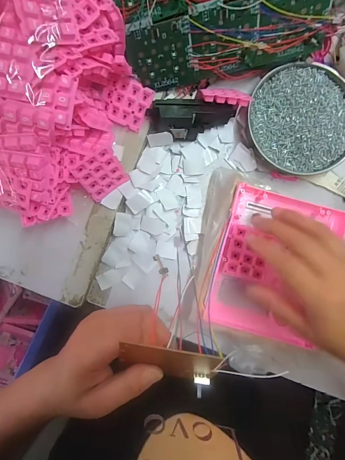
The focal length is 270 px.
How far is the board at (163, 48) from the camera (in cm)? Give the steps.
Edges: (154, 23), (167, 89)
True span ~ 7.7 cm
Apparent span = sqrt((167 - 154)**2 + (89 - 23)**2) = 67 px
Depth = focal length * true span / apparent span = 270 * 7.7 / 67 = 31.0 cm
